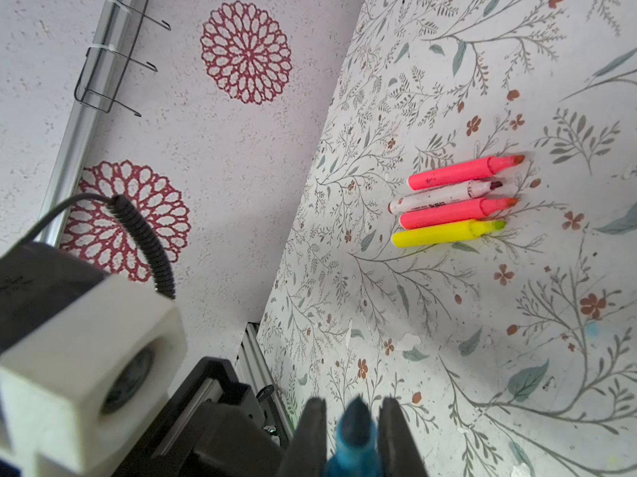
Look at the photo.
To approach the yellow pen at (467, 230), should a gripper at the image's centre head right or left in the picture?
Right
Should someone who says the white pen at (470, 189) appears right of the gripper in the wrist camera view be corrected?
No
